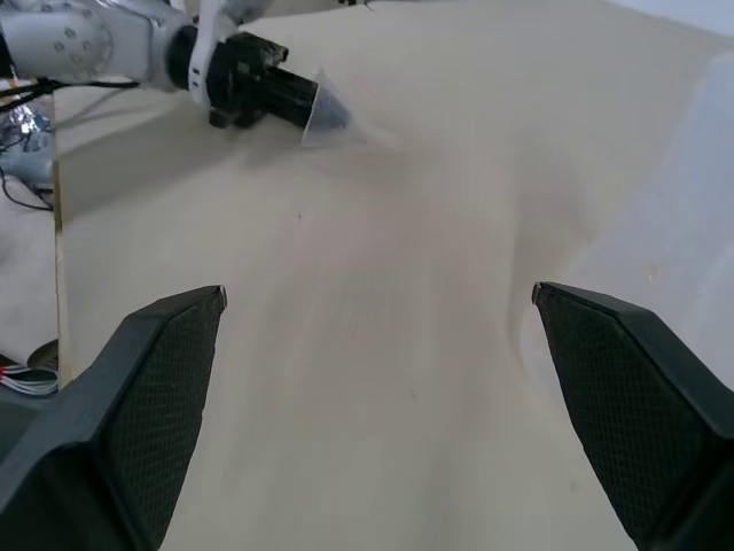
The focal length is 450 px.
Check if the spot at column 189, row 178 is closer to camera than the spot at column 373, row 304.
No
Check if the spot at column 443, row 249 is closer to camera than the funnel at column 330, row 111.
Yes
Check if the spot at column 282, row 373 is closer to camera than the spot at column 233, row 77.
Yes
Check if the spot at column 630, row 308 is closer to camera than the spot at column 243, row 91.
Yes
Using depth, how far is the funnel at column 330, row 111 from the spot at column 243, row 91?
2.5 inches
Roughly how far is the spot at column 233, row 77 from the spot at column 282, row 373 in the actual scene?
8.1 inches
